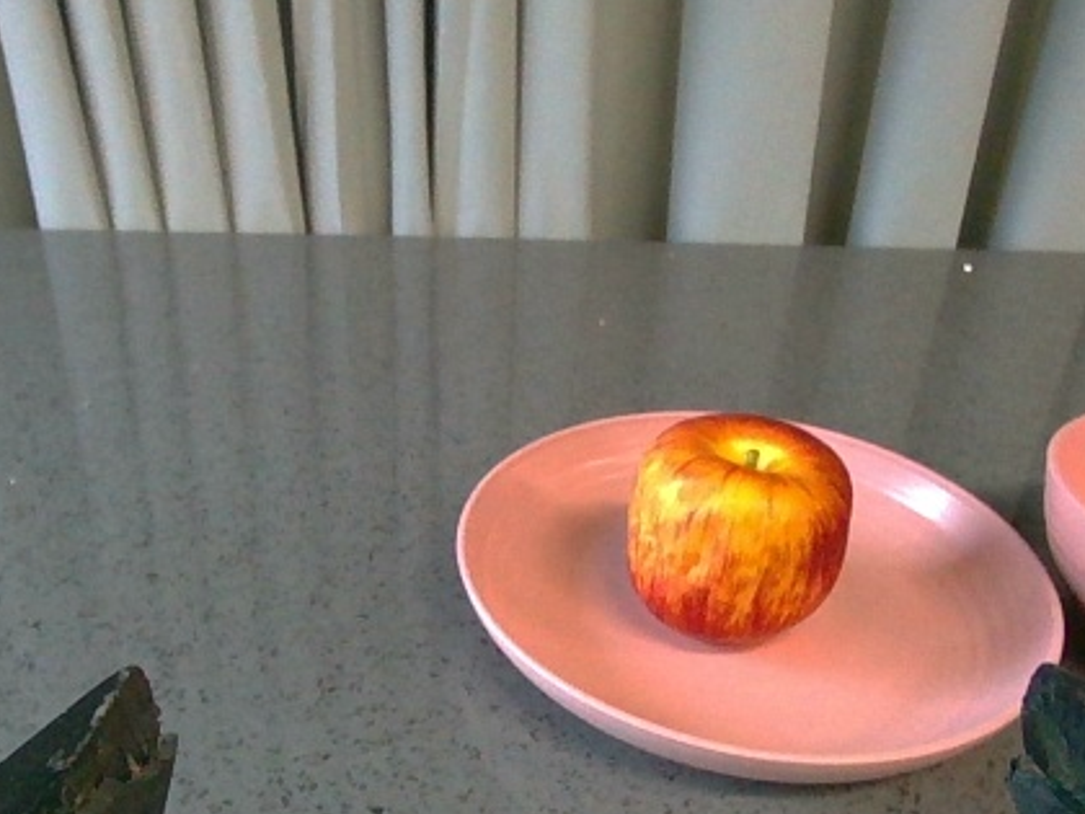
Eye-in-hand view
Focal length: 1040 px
- Do you know how wide the apple @ column 740, row 523 is?
[A] 3.5 cm [B] 6.5 cm
- B
- Please report the distance between the lens and the plate @ column 895, row 686.
[A] 15.4 cm [B] 32.0 cm
- B
- Depth of the apple @ column 740, row 523 from the viewer?
[A] 56.0 cm [B] 29.9 cm
- B
